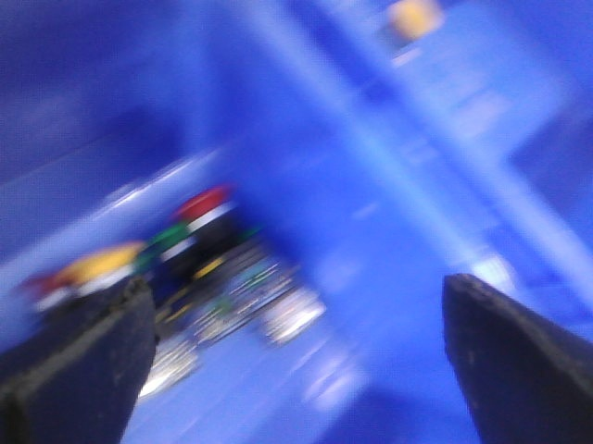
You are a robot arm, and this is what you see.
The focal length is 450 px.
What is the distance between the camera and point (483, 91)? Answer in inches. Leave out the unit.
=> 20.6
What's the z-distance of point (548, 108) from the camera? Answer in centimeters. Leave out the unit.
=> 55.2
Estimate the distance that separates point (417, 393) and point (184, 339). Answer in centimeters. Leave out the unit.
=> 15.2
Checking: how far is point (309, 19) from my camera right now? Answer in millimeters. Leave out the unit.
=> 256
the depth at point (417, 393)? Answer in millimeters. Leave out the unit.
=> 295
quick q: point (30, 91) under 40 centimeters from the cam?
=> yes
